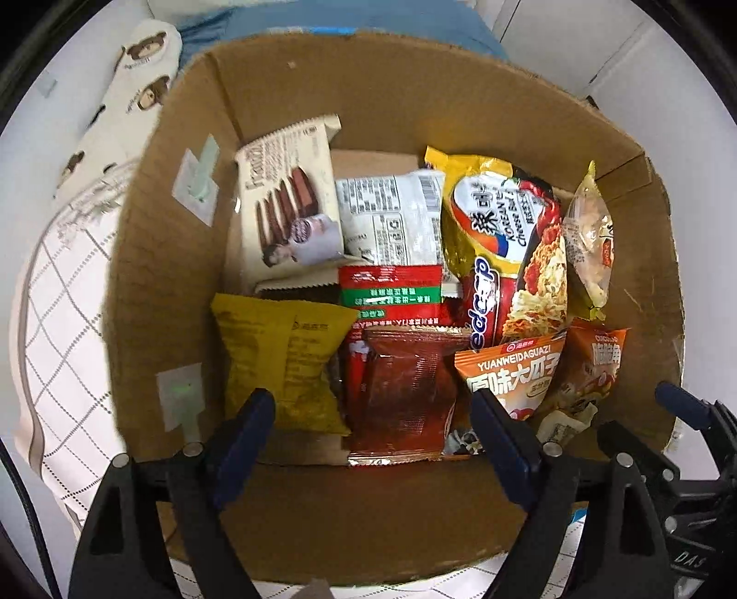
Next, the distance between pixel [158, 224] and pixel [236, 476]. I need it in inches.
4.2 inches
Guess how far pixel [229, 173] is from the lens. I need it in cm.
15.4 centimeters
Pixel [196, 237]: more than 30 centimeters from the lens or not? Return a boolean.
false
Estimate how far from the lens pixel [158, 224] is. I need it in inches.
3.7 inches
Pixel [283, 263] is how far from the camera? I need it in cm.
14.8 centimeters
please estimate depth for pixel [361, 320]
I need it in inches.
6.1 inches
